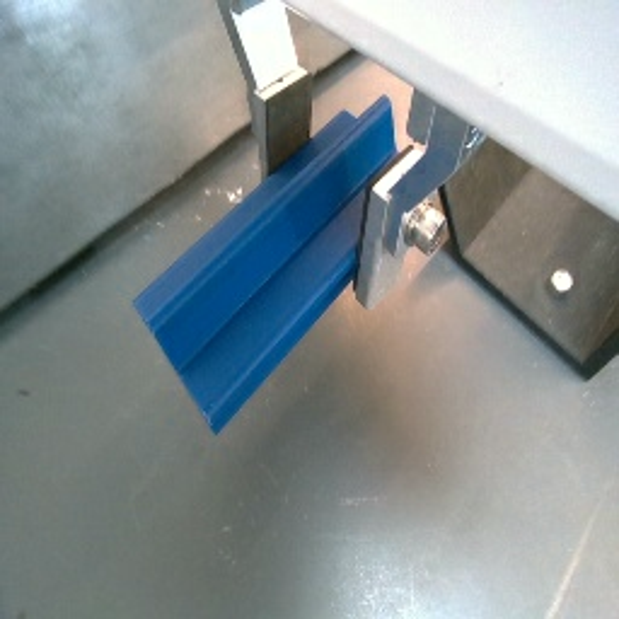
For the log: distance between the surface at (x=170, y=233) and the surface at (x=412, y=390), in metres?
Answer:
Around 0.155 metres.
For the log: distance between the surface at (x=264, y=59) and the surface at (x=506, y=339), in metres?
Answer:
Around 0.157 metres.
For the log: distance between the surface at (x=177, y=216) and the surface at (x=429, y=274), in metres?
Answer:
Around 0.154 metres.
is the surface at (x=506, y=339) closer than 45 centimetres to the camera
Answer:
Yes.
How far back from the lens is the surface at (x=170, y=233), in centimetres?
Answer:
Around 23.0 centimetres.
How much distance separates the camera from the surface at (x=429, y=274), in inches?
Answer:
Around 8.5 inches.
